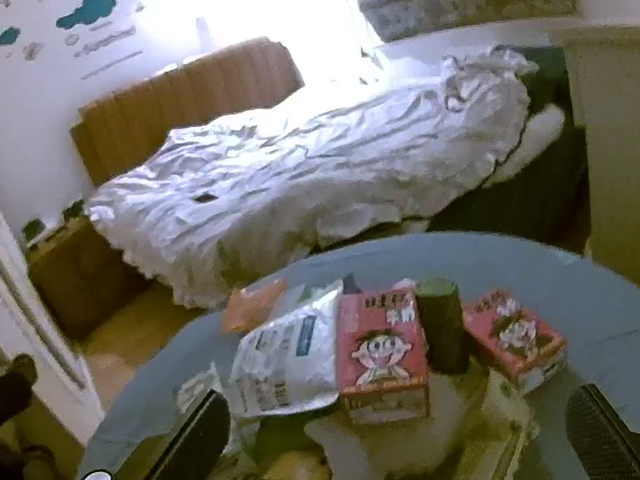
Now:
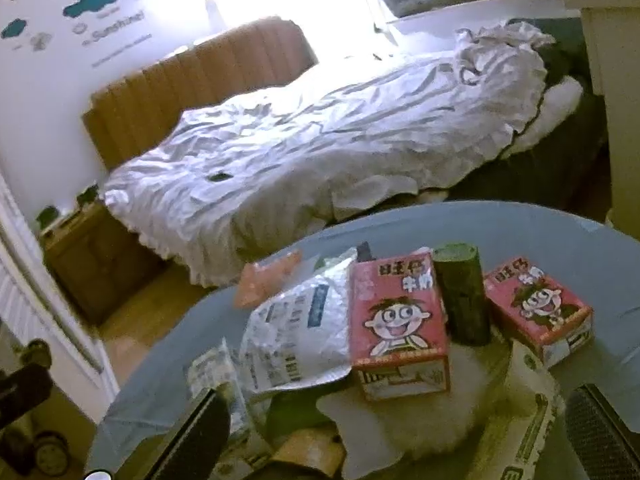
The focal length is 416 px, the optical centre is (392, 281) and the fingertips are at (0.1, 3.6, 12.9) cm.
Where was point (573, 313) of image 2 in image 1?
[548, 344]
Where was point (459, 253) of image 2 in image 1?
[439, 287]
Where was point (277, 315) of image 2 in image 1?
[266, 343]
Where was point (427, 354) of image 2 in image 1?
[408, 384]
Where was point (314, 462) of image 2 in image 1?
out of view
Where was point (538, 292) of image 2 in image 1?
[514, 323]
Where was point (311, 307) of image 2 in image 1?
[299, 337]
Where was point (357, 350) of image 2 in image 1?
[343, 379]
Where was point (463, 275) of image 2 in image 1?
[443, 308]
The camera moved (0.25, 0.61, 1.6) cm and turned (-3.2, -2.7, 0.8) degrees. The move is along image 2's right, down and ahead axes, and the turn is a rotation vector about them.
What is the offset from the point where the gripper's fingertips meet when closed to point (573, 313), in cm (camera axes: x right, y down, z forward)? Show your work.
Same point in image 1: (548, 344)
Lens distortion: too large to triangulate
Depth by eye: about 25.7 cm
Right of the camera: about 12.1 cm
Down from the camera: about 2.1 cm
Offset = (right, down, depth) - fingertips = (12.1, 2.1, 25.7) - (0.1, 3.6, 12.9) = (12.0, -1.5, 12.8) cm
Would the fingertips close on that exact spot? no
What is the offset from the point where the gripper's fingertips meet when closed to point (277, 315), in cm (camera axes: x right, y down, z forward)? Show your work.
Same point in image 1: (266, 343)
Lens distortion: too large to triangulate
Depth by eye: about 27.1 cm
Right of the camera: about -7.7 cm
Down from the camera: about 2.2 cm
Offset = (right, down, depth) - fingertips = (-7.7, 2.2, 27.1) - (0.1, 3.6, 12.9) = (-7.8, -1.4, 14.2) cm
Would the fingertips close on that exact spot? no
